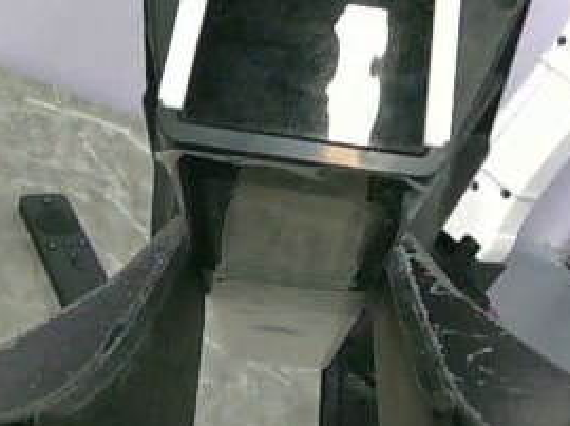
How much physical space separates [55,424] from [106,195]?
26.04 inches

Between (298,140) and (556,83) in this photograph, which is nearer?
(298,140)

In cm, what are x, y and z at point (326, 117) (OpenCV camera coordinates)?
(0.5, -1.1, 9.5)

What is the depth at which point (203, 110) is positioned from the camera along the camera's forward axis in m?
0.095

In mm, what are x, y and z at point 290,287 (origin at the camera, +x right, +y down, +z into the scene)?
(1, 12, 139)

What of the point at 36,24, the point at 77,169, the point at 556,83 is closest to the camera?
the point at 556,83

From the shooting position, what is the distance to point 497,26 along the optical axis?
178 millimetres

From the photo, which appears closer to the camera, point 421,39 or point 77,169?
point 421,39

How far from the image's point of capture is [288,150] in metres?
0.094

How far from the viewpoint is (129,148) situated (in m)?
0.780

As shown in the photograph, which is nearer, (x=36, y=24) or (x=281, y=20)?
(x=281, y=20)

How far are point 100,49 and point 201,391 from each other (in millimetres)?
405

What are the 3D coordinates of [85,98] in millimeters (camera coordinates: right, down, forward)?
(-208, -121, 867)

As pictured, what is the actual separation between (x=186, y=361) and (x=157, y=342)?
0.023 meters

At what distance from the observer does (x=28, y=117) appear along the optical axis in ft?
2.495

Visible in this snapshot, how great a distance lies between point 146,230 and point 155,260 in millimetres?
583

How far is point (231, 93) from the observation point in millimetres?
96

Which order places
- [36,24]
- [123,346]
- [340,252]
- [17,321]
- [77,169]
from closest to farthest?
[123,346]
[340,252]
[17,321]
[77,169]
[36,24]

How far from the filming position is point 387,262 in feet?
0.405

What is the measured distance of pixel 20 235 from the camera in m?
0.637

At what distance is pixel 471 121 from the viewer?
191mm

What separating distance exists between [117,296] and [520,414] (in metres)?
0.056

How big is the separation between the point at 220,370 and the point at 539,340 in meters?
0.334
